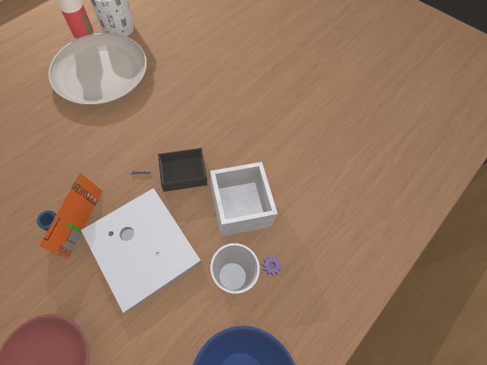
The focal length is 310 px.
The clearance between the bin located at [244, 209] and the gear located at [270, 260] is 5.1 cm.
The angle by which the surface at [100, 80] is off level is 0°.
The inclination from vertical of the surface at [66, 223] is 16°.
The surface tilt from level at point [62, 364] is 0°.
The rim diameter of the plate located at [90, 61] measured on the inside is 20.3 cm.
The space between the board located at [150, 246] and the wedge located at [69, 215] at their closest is 0.5 cm.
